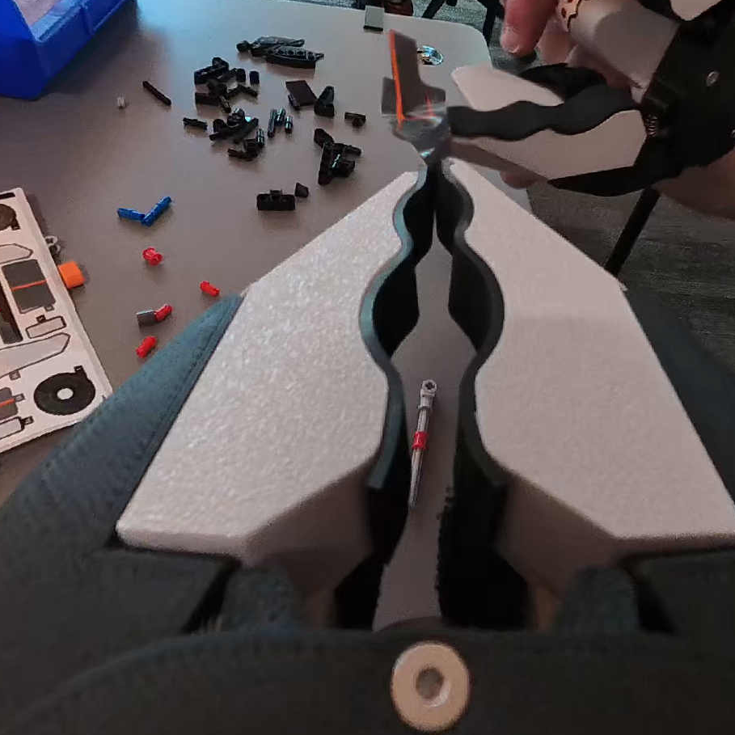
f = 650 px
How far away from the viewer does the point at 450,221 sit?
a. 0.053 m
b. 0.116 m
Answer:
b.
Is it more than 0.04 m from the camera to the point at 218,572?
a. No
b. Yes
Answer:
b.
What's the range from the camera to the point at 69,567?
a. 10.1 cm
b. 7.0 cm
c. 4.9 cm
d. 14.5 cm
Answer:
b.
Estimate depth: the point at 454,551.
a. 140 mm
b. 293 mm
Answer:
b.
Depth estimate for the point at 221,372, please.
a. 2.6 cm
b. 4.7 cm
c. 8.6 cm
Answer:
c.
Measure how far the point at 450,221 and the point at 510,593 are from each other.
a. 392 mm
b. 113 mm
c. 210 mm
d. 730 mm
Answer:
c.
